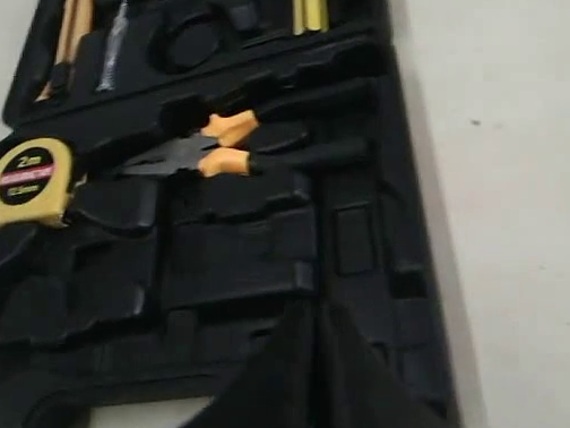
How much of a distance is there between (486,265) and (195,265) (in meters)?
0.141

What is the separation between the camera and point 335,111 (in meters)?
0.314

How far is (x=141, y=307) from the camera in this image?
0.908 ft

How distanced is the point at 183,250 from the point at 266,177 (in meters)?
0.058

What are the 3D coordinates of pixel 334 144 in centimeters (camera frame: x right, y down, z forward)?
(2.6, -3.7, 29.3)

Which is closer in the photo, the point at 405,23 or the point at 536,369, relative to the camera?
the point at 536,369

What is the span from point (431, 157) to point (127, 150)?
0.594 ft

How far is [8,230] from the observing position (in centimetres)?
33.1

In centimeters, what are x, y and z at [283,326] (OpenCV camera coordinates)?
(0.0, 2.1, 10.4)

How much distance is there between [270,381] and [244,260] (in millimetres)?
191

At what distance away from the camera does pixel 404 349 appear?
9.19 inches

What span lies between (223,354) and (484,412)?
114 millimetres

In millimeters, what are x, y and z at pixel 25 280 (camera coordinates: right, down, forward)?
(-142, 36, 314)

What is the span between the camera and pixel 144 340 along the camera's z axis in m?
0.276

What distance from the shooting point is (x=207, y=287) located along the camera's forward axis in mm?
272

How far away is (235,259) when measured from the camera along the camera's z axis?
276mm

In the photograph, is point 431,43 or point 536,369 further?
point 431,43

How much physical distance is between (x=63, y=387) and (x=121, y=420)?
0.104ft

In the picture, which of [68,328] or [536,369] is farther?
[68,328]

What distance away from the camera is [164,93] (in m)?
0.348

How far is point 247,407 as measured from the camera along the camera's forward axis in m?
0.076
